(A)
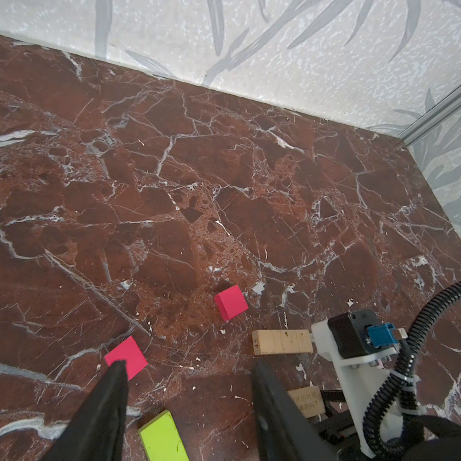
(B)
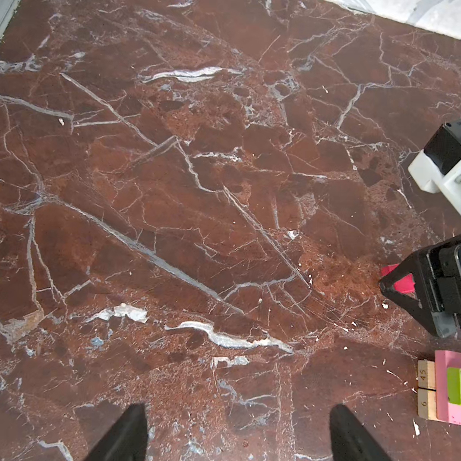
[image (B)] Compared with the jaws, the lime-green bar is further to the right in the image.
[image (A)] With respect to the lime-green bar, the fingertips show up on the right side of the frame.
